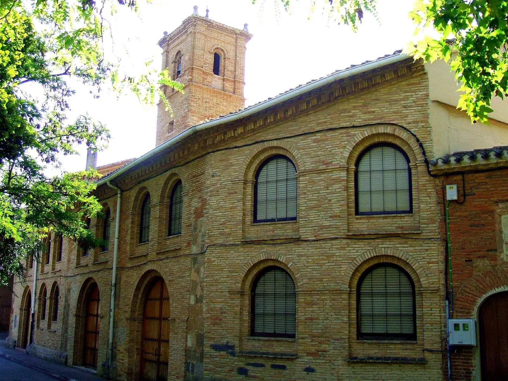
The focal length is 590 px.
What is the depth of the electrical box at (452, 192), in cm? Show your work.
Opposite edges: (451, 184), (451, 200)
Actual size ≈ 31.4 cm
Apparent size = 200 − 184 = 16 px
Distance = focal length × actual size / apparent size = 590 × 31.4 / 16 = 1157.9 cm
